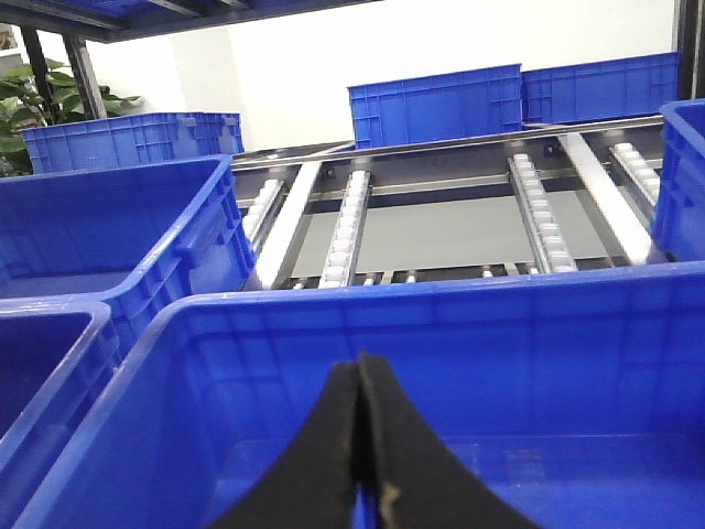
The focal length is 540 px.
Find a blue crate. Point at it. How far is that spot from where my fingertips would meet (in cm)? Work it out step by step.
Where the fingertips would meet: at (362, 400), depth ~ 11.7 cm
Blue crate: at (478, 101), depth ~ 138.0 cm
Forward = object depth - fingertip depth = 138.0 - 11.7 = 126.3 cm
Right of the fingertips ~ 32.6 cm
Down from the fingertips ~ -41.2 cm
Straight-line distance = sqrt(forward**2 + right**2 + down**2) = sqrt(126.3**2 + 32.6**2 + (-41.2)**2) = 136.8 cm
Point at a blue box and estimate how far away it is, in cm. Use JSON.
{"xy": [622, 87], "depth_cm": 163.0}
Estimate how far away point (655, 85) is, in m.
1.61
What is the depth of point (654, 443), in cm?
44.2
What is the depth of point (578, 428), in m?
0.45
